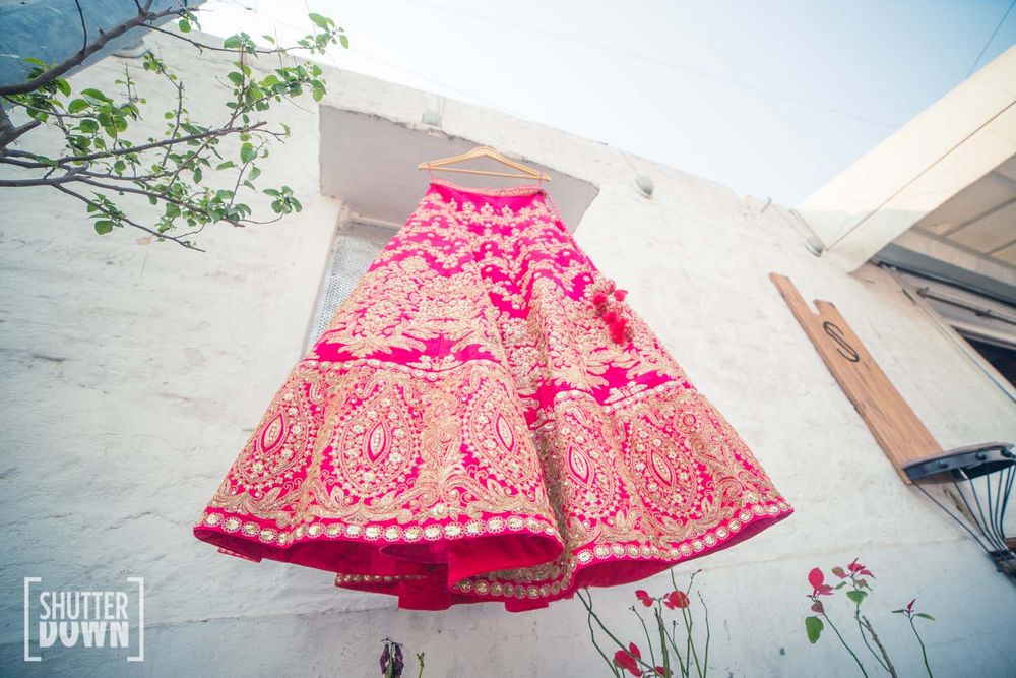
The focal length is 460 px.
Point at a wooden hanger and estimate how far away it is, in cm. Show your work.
Position in the image: (484, 153)
Opposite edges: (418, 165), (550, 177)
Span in the image = √((550 - 418)² + (177 - 165)²) = 133 px
Actual span ≈ 44.5 cm
Distance = focal length · actual span / span in the image = 460 · 44.5 / 133 = 153.9 cm
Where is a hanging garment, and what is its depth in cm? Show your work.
Position in the image: (487, 429)
Opposite edges: (251, 437), (731, 429)
Span in the image = √((731 - 251)² + (437 - 429)²) = 480 px
Actual span ≈ 88.5 cm
Distance = focal length · actual span / span in the image = 460 · 88.5 / 480 = 84.8 cm
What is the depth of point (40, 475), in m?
0.915
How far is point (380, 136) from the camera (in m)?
1.473
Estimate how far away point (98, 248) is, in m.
1.227
